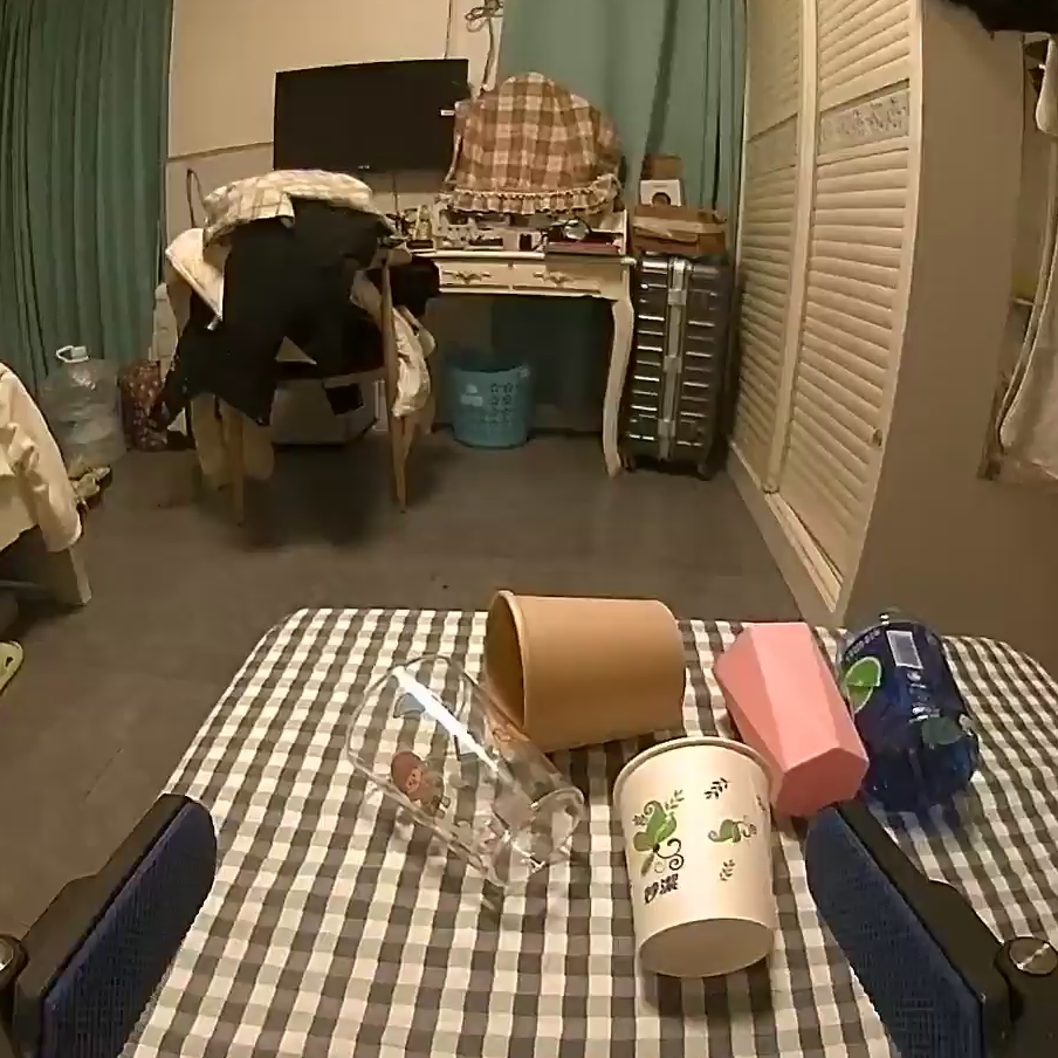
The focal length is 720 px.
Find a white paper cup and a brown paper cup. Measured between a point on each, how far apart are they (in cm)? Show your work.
White paper cup: pixel (695, 798), depth ≈ 26.9 cm
Brown paper cup: pixel (578, 666), depth ≈ 34.4 cm
Gap in the image plane ≈ 6.1 cm
Depth gap = 34.4 - 26.9 = 7.5 cm
Distance = sqrt(gap in the image plane^2 + depth gap^2) = sqrt(6.1^2 + 7.5^2) = 9.7 cm
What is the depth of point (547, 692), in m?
0.338
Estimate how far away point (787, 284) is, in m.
1.747
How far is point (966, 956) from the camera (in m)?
0.066
